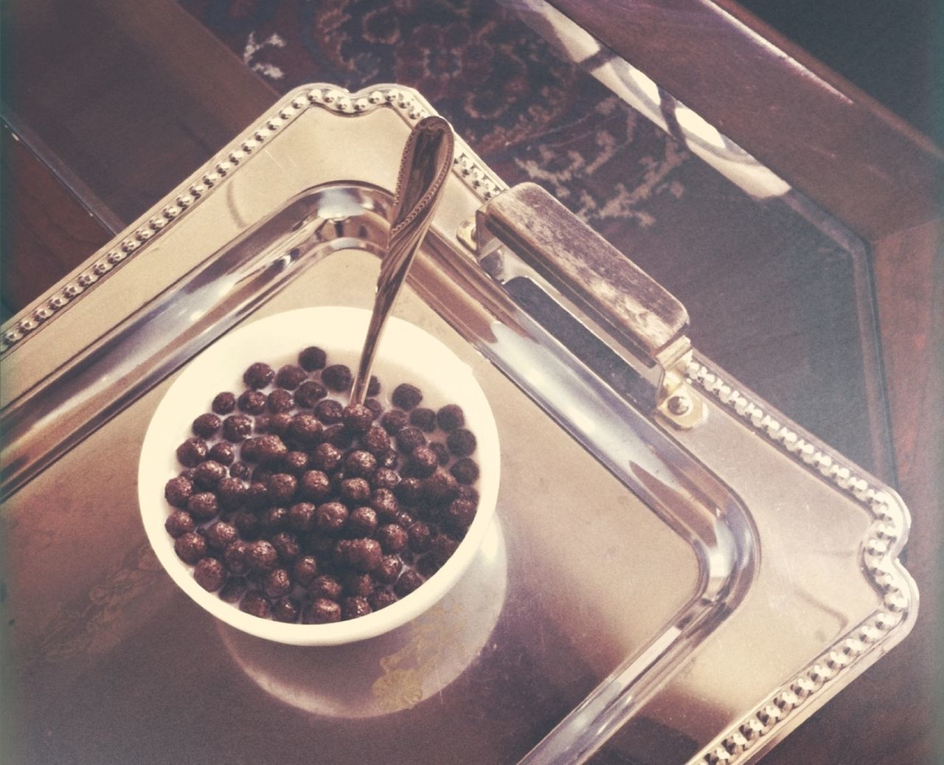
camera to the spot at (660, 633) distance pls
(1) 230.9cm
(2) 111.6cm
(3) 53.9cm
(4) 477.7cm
3
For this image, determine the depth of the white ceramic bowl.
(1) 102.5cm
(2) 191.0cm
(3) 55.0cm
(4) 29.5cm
3
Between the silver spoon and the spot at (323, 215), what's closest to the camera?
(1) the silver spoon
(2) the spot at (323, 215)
1
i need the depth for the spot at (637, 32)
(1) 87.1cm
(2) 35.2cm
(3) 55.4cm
3
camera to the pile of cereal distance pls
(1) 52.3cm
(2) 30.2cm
1
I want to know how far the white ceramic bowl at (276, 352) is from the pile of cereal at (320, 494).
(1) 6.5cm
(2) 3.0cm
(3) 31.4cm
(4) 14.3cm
1
